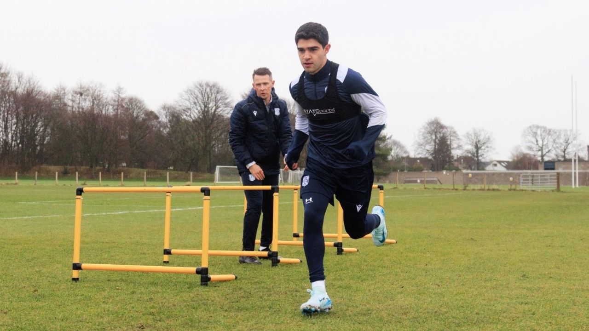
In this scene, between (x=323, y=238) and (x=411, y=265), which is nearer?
(x=323, y=238)

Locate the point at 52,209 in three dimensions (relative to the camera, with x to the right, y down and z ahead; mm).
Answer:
(-6719, 1219, 17250)

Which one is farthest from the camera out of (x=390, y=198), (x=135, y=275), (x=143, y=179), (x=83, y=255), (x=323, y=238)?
(x=143, y=179)

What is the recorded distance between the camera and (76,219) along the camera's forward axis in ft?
20.3

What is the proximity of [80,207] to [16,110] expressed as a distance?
70.1 meters

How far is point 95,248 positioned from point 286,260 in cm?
302

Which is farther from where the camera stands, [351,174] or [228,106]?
[228,106]

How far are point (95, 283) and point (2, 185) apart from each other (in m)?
41.8

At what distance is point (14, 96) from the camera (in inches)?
2746

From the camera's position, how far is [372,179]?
488 cm

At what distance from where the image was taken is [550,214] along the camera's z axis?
17.4 meters

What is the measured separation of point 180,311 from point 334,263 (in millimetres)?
3065

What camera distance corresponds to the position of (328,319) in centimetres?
430

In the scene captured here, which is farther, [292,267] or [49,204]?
[49,204]

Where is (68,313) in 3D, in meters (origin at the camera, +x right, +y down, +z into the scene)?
(-1.60, 1.05, 4.40)

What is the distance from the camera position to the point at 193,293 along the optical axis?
5.27 m

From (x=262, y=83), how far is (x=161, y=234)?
4.55m

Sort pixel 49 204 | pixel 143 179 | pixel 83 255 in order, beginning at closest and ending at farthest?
pixel 83 255
pixel 49 204
pixel 143 179

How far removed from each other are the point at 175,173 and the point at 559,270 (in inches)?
2709

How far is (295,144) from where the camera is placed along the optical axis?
5.14m

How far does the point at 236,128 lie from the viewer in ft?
23.4

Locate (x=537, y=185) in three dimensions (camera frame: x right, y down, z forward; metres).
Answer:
(18.33, 1.47, 46.88)

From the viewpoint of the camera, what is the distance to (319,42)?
15.0ft
